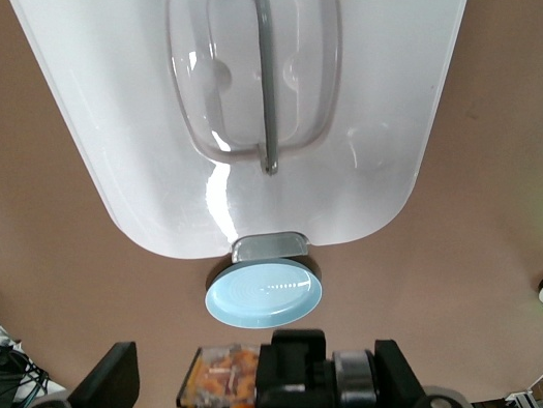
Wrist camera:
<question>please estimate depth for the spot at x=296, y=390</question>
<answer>~5.0 inches</answer>
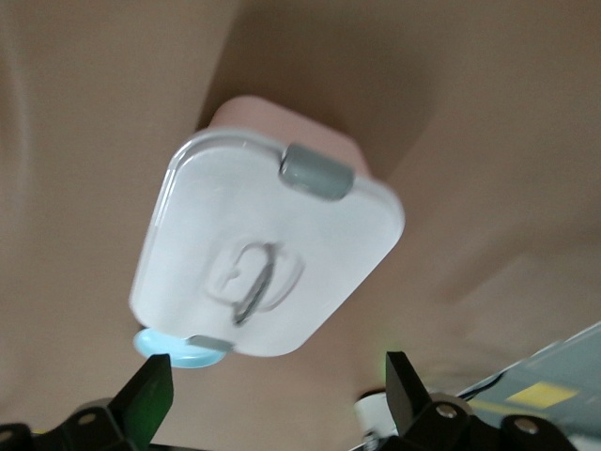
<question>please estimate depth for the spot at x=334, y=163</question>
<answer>~12.4 inches</answer>
